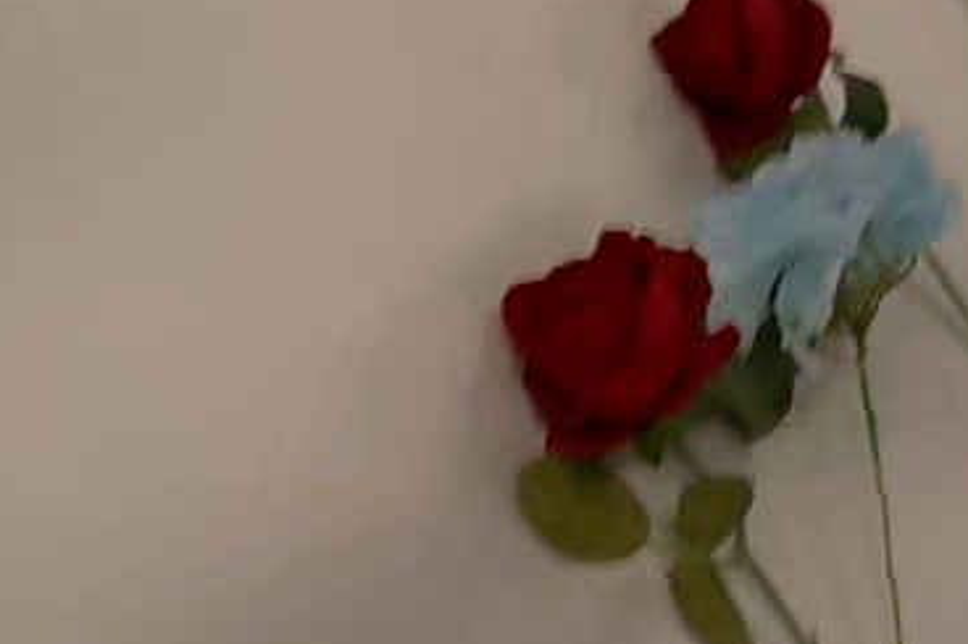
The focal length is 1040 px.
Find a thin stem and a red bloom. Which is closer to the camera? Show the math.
Thin stem: pixel (871, 424), depth ≈ 54.1 cm
Red bloom: pixel (619, 343), depth ≈ 37.5 cm
Depths: 37.5 < 54.1
Closer: red bloom
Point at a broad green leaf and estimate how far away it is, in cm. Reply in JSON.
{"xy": [587, 511], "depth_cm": 41.6}
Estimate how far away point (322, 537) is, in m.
0.361
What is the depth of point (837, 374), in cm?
53.6
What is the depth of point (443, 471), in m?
0.394
